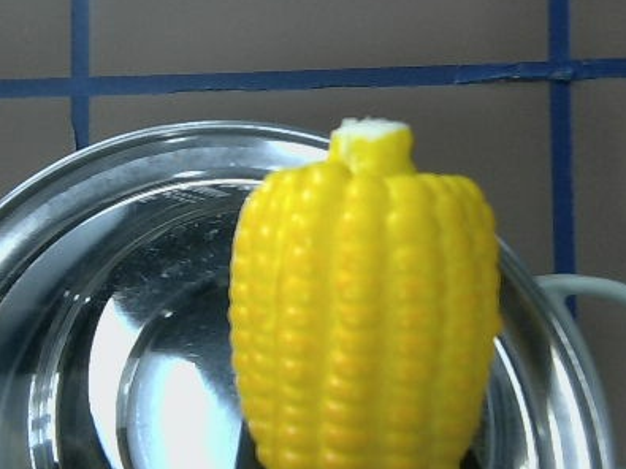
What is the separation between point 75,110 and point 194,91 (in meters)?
0.063

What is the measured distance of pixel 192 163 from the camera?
249mm

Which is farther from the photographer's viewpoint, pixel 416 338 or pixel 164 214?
pixel 164 214

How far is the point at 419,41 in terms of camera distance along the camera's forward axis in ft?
1.188

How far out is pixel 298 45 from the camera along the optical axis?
367 mm

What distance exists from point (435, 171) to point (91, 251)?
170 mm

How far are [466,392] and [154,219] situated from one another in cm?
18.5

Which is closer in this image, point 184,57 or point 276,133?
point 276,133

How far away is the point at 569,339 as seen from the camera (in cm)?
22.4

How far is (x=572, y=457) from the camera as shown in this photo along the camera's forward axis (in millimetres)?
228

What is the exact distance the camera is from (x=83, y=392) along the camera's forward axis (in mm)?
322

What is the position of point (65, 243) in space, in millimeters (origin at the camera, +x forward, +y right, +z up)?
(267, -90, -3)

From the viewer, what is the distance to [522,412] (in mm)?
241

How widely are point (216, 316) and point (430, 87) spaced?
0.152 meters

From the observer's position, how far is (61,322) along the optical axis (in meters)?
0.298

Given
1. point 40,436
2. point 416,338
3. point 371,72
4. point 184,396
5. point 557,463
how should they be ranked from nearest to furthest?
point 416,338 < point 557,463 < point 40,436 < point 184,396 < point 371,72

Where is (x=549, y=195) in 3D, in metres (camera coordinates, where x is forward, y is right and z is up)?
(0.358, 0.114, 0.019)

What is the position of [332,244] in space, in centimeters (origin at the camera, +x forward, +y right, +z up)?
(11.7, 0.3, -0.2)

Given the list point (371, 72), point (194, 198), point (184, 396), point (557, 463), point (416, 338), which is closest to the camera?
point (416, 338)

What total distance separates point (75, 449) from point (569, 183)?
25.7cm

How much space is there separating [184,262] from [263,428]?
199mm

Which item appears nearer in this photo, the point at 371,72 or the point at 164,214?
the point at 164,214

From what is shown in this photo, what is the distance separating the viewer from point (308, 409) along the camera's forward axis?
12.0 cm
